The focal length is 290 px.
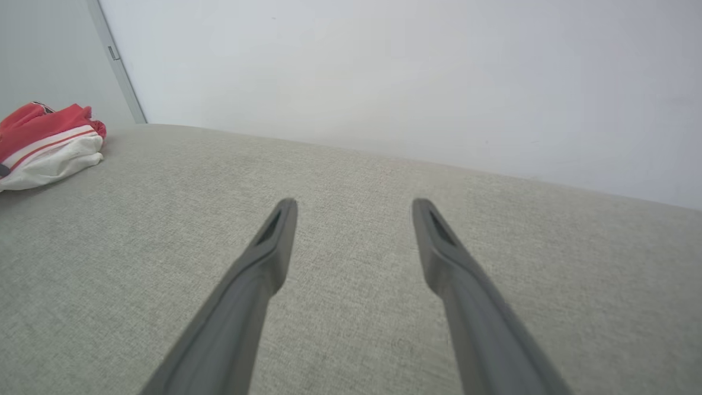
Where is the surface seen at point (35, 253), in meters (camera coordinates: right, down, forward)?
(-0.260, 0.046, 0.227)

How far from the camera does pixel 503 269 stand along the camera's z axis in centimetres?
20.0

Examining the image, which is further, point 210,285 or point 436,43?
point 436,43

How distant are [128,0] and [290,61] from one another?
18.75 inches

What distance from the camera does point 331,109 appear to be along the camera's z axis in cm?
59.0

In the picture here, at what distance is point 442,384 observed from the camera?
0.466ft

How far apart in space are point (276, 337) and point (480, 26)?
480mm

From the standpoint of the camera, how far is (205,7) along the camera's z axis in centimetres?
58.9

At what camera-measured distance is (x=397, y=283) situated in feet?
0.634

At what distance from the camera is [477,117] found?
48.3 centimetres

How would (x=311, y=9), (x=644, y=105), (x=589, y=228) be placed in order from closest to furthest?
(x=589, y=228) → (x=644, y=105) → (x=311, y=9)

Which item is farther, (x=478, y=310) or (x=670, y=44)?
(x=670, y=44)

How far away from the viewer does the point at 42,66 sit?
0.636 meters

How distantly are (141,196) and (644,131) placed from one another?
25.77 inches

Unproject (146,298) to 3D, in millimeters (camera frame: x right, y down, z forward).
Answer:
(-135, 67, 188)

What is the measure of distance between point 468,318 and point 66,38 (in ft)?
3.365

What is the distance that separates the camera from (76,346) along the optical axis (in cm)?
16.3

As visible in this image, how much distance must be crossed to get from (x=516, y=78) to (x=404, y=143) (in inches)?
8.28

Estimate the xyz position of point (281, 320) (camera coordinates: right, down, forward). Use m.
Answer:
(-0.042, 0.073, 0.173)

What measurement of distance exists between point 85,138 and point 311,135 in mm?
385

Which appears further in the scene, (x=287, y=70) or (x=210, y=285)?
(x=287, y=70)

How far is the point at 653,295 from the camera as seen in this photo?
0.179 meters

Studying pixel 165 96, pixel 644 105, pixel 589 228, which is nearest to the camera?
pixel 589 228
